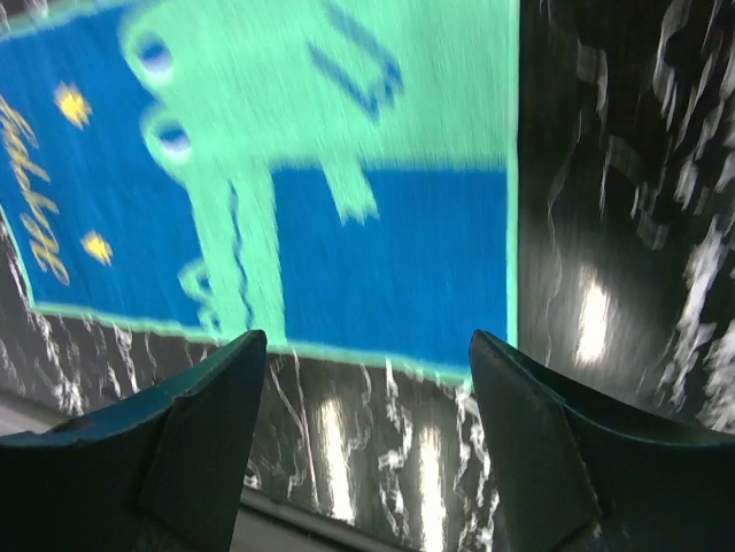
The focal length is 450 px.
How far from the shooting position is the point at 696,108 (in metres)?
0.181

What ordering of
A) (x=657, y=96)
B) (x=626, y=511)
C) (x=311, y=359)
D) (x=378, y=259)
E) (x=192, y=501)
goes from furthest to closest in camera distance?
(x=311, y=359), (x=378, y=259), (x=657, y=96), (x=192, y=501), (x=626, y=511)

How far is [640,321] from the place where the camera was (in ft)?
0.714

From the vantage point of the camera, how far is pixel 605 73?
19.0 centimetres

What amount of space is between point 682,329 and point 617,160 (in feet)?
0.282

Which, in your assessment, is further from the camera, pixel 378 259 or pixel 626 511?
pixel 378 259

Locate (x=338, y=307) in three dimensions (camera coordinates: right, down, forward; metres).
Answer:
(-0.022, 0.017, 0.296)

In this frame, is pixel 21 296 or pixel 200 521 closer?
pixel 200 521

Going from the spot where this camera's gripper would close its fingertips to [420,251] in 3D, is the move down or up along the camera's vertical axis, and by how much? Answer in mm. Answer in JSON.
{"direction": "up", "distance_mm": 36}

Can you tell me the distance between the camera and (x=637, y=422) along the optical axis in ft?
0.239

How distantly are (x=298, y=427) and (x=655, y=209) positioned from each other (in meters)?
0.286

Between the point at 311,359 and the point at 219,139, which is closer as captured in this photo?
the point at 219,139

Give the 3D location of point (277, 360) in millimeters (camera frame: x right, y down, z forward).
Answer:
(-72, 60, 342)

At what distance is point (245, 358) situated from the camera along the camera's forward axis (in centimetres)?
12.3

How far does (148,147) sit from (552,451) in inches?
13.25

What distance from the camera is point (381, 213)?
0.848 ft

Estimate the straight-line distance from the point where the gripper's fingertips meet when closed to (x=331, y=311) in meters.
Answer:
0.153

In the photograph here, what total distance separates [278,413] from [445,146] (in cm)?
24.7

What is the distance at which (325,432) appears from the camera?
1.135ft

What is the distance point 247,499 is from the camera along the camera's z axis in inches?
17.01

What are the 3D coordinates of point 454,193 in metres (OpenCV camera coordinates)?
(0.043, -0.046, 0.236)

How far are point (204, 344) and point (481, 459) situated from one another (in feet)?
0.770

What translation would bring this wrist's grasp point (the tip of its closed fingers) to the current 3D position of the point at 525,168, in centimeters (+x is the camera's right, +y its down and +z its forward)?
(7.6, -7.4, 6.8)

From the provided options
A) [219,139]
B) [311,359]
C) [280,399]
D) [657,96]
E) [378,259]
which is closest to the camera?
[657,96]

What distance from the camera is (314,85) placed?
25.1 centimetres

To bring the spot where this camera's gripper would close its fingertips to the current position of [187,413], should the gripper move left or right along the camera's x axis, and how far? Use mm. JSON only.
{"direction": "left", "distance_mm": 33}

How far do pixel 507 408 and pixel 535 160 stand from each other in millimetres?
144
